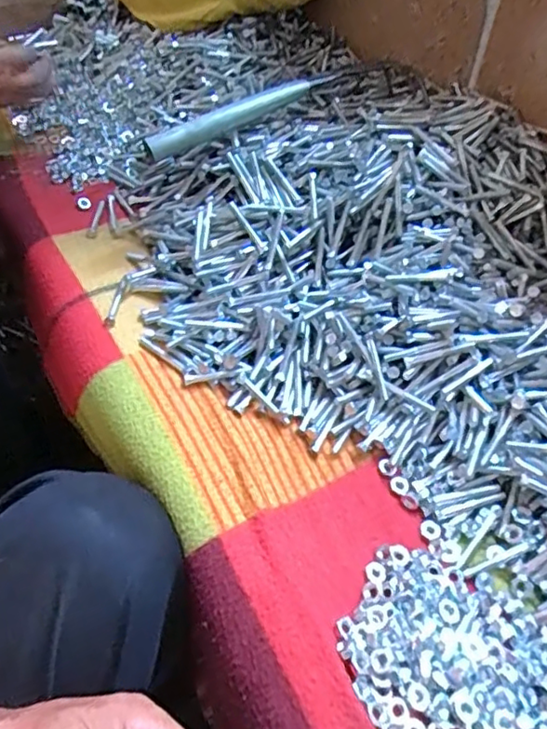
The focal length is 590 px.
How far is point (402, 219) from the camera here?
0.534 metres

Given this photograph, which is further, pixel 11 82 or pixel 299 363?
pixel 11 82

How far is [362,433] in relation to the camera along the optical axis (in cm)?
49.0

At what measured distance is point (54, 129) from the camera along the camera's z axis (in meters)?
0.704

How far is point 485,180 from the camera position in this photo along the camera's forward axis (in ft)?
1.778

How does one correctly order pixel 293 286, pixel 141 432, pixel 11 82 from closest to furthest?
pixel 141 432 → pixel 293 286 → pixel 11 82

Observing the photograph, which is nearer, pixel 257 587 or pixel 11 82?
pixel 257 587

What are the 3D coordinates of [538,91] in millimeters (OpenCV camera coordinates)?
(260, -268, 554)

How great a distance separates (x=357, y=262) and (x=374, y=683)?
0.331 metres

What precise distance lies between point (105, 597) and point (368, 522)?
0.631 ft

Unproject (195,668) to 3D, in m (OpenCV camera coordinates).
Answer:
(-0.053, 0.205, 0.431)

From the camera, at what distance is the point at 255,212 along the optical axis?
53.9 cm

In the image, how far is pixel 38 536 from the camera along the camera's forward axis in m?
0.373

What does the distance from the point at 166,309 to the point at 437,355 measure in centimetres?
24.0

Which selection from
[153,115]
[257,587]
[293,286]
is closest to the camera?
[257,587]

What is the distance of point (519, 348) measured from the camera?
47.8 cm

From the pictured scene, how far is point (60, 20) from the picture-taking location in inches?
33.44

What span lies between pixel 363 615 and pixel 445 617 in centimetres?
5.3

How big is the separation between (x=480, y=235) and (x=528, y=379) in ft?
0.465

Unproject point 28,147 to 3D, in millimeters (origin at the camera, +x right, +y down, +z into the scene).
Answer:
(-297, -263, 693)

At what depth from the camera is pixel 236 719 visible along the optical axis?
0.388 m

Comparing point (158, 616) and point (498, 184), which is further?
point (498, 184)

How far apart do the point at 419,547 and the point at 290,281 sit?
241 mm
